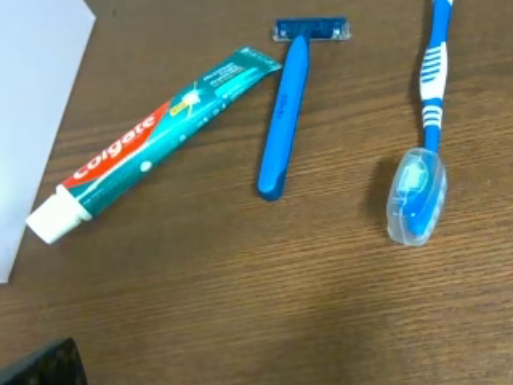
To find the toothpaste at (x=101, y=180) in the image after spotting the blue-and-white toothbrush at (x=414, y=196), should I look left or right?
left
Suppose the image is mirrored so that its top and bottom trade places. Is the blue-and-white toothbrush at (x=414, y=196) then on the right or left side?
right
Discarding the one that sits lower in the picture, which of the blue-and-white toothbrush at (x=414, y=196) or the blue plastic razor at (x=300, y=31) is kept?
the blue plastic razor
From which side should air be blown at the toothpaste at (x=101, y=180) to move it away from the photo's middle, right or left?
right
